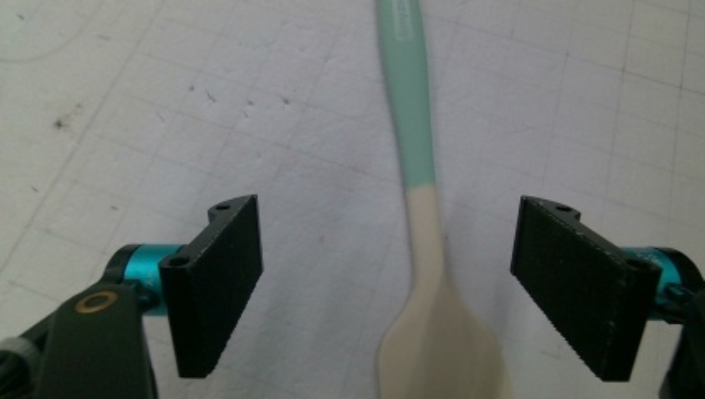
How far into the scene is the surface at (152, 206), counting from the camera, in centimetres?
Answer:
13.2 centimetres from the camera.
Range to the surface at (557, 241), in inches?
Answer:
It's 3.1 inches away.
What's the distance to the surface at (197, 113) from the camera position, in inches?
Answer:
5.6 inches.
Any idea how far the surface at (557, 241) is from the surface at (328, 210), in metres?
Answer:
Around 0.076 metres.
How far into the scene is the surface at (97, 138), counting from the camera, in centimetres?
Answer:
Roughly 14.0 centimetres from the viewpoint.
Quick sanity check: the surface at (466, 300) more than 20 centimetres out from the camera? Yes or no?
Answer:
No.
